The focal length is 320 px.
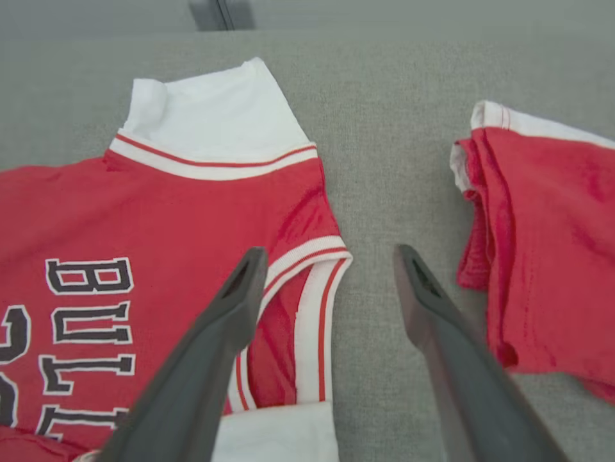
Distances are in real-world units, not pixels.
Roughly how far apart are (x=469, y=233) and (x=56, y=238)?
29.5 centimetres

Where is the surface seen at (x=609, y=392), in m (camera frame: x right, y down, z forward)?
(0.168, 0.090, 0.164)

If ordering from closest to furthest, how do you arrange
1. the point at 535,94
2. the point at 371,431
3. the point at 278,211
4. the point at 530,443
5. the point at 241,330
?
the point at 530,443
the point at 241,330
the point at 371,431
the point at 278,211
the point at 535,94

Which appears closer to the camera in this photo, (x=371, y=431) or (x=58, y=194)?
(x=371, y=431)

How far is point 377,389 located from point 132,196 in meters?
0.217

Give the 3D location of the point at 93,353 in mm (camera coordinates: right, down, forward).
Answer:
(-138, 79, 204)

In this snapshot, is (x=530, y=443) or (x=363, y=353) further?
(x=363, y=353)

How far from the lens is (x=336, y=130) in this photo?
0.250m

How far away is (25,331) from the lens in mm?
212

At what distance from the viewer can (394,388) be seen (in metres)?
0.187

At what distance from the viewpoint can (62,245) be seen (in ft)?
0.755

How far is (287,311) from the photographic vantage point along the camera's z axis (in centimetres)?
19.9

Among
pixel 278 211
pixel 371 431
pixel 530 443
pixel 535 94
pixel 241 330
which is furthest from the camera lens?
pixel 535 94

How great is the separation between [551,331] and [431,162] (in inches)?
5.25

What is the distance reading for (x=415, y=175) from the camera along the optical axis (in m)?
0.231

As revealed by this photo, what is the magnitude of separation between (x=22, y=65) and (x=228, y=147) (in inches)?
10.59

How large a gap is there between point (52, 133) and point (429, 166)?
31.7cm

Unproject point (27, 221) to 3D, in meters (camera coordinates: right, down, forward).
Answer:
(-0.214, -0.007, 0.240)

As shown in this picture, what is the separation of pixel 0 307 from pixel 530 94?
441 millimetres

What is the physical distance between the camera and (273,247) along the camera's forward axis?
0.213 m

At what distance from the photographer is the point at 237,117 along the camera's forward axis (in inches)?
10.21

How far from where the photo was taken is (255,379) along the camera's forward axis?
0.631 ft

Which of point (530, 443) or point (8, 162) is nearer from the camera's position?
point (530, 443)
